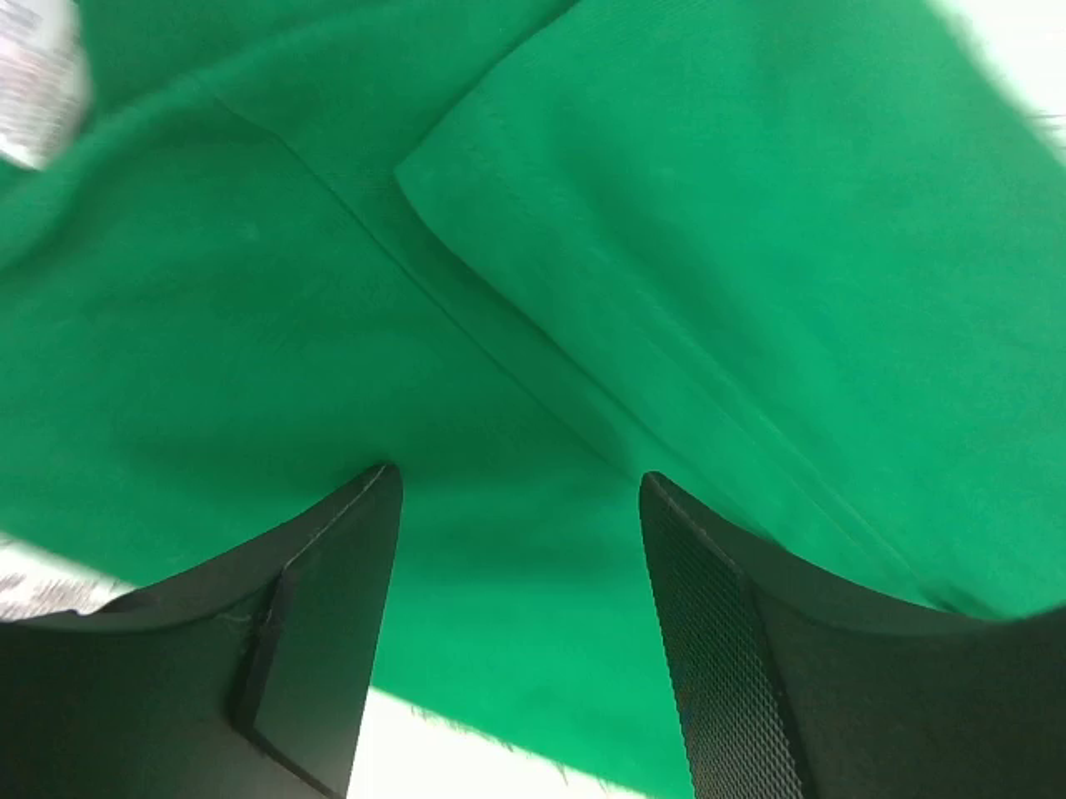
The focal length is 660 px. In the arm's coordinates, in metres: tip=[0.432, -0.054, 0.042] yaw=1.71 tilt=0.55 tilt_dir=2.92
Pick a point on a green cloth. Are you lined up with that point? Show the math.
Green cloth: pixel (535, 253)
Where the gripper would land: (503, 460)
Error right in the image ~ 0.007 m
Error up in the image ~ 0.051 m
Image right, in the arm's axes = (cos(yaw), sin(yaw)) = (cos(1.71), sin(1.71)) = (-0.139, 0.990)
Image up, in the arm's axes = (-sin(yaw), cos(yaw)) = (-0.990, -0.139)
Move = error right * image right + error up * image up = 0.007 * (-0.139, 0.990) + 0.051 * (-0.990, -0.139) = (-0.051, 0.000) m
Goal = tip + move = (0.432, -0.054) + (-0.051, 0.000) = (0.381, -0.054) m
Distance to move = sqrt((-0.051)**2 + 0.000**2) = 0.051 m
Lined up (within 0.02 m)? 0.051 >= 0.02, so no
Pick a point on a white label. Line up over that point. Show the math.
White label: pixel (42, 57)
Where the gripper would land: (503, 460)
Error right in the image ~ -0.086 m
Error up in the image ~ 0.088 m
Image right, in the arm's axes = (cos(yaw), sin(yaw)) = (cos(1.71), sin(1.71)) = (-0.139, 0.990)
Image up, in the arm's axes = (-sin(yaw), cos(yaw)) = (-0.990, -0.139)
Move = error right * image right + error up * image up = -0.086 * (-0.139, 0.990) + 0.088 * (-0.990, -0.139) = (-0.075, -0.097) m
Goal = tip + move = (0.432, -0.054) + (-0.075, -0.097) = (0.357, -0.151) m
Distance to move = sqrt((-0.075)**2 + (-0.097)**2) = 0.123 m
Already lined up (within 0.02 m)? 0.123 >= 0.02, so no
